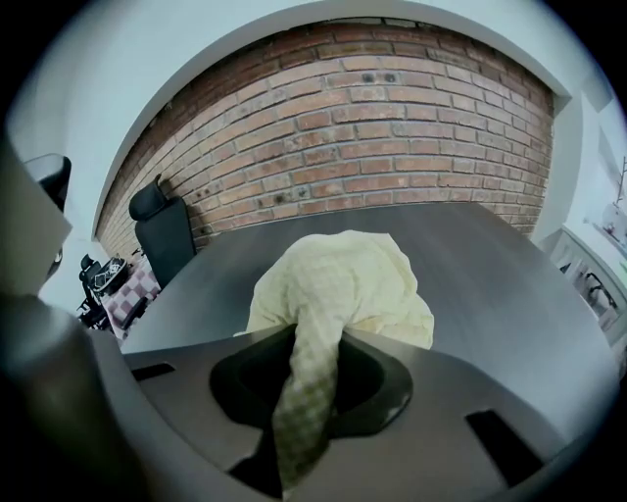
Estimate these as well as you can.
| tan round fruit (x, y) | Not in this picture. |
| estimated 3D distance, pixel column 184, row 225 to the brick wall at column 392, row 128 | 88.7 centimetres. |
